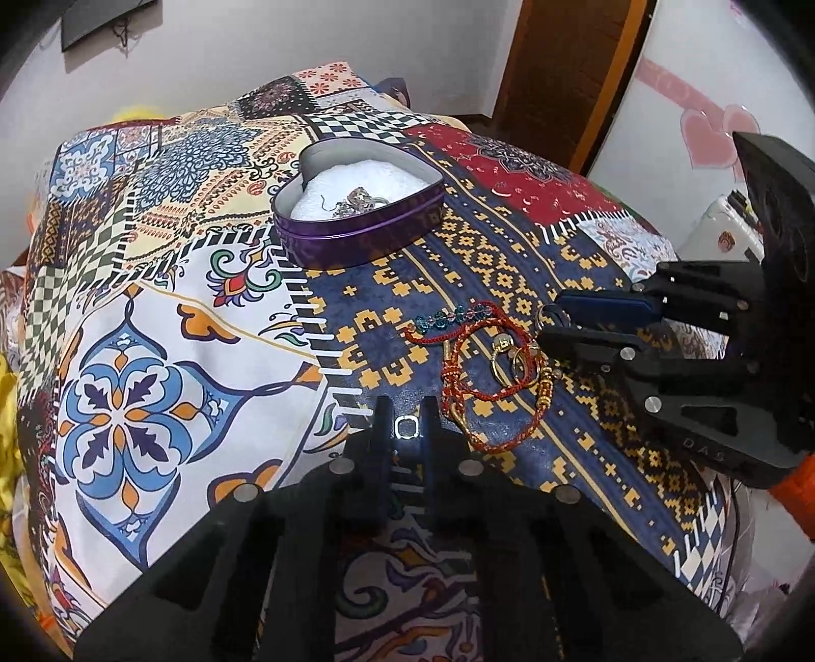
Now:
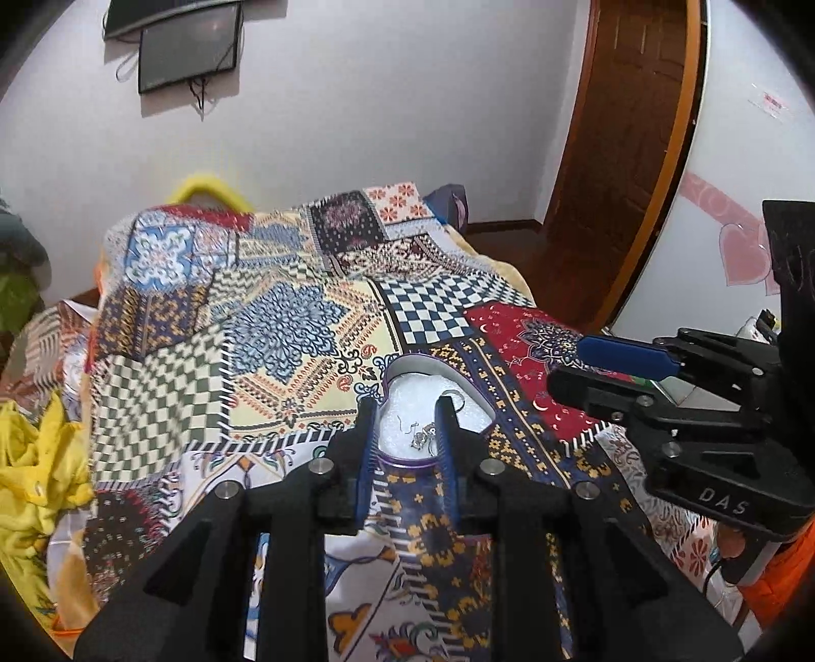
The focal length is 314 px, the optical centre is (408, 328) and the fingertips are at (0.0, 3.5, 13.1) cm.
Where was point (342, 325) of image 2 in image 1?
[257, 141]
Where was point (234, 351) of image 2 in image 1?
[140, 193]
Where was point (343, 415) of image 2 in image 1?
[252, 218]
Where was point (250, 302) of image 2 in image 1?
[163, 153]
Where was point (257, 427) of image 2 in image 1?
[153, 252]
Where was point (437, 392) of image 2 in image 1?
[366, 173]
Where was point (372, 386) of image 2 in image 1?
[289, 186]
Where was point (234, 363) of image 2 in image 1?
[138, 204]
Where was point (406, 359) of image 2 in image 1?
[327, 143]
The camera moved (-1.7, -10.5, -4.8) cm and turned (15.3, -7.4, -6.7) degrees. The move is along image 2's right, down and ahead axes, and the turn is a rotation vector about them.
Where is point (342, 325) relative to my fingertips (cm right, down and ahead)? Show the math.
Same point in image 1: (257, 141)
Lens distortion: too large to triangulate
Depth ≈ 30.6 cm
Right of the camera = (x − centre x) × depth ÷ focal length = (342 − 408) × 30.6 ÷ 314 = -6.4 cm
Down from the camera = (y − centre y) × depth ÷ focal length = (325 − 328) × 30.6 ÷ 314 = -0.3 cm
Offset = (right, down, depth) − fingertips = (-6.4, -0.3, 30.6) − (0.0, 3.5, 13.1) = (-6.4, -3.8, 17.5) cm
Would closing now pinch that exact spot? no
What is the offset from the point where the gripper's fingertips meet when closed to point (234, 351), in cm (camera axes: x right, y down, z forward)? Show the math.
Same point in image 1: (140, 193)
Lens distortion: too large to triangulate
Depth ≈ 26.9 cm
Right of the camera ≈ -16.8 cm
Down from the camera ≈ 2.2 cm
Offset = (right, down, depth) − fingertips = (-16.8, 2.2, 26.9) − (0.0, 3.5, 13.1) = (-16.8, -1.3, 13.8) cm
Would closing now pinch that exact spot? no
